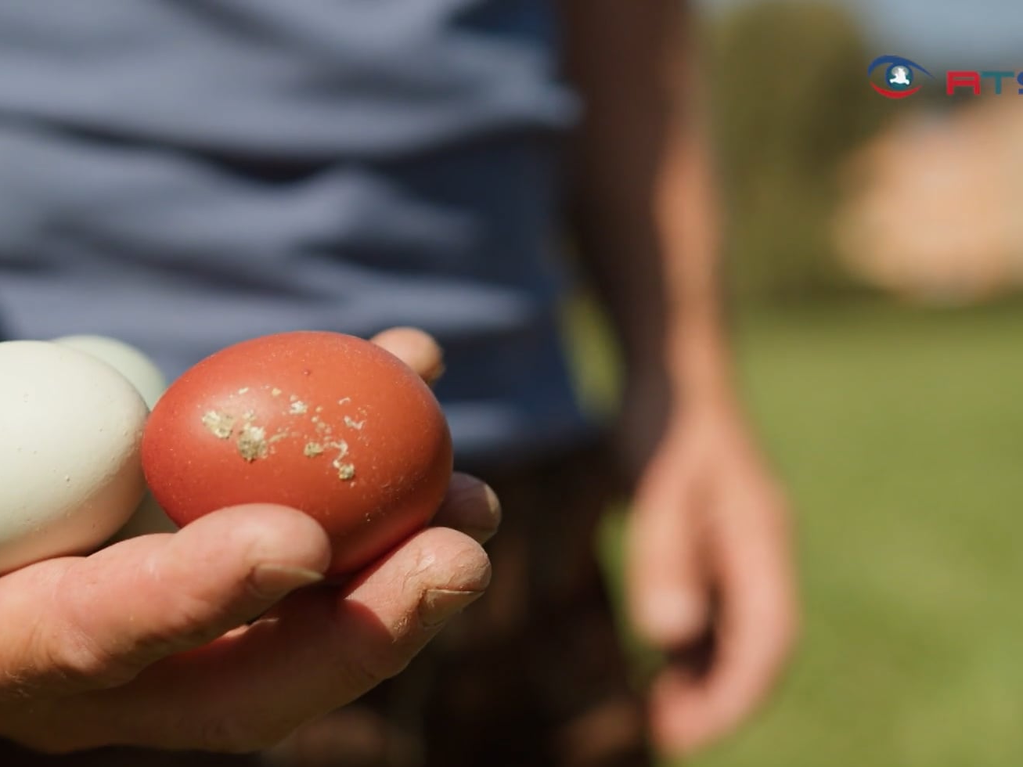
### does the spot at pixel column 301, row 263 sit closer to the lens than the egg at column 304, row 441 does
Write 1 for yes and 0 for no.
0

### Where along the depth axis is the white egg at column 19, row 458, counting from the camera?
about 37.6 cm

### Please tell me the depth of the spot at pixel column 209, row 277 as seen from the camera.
about 47.2 cm

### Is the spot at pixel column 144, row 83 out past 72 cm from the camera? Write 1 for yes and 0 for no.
0

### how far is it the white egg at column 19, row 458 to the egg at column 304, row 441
about 5.4 cm

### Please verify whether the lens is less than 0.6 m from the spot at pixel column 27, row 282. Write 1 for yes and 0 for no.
1

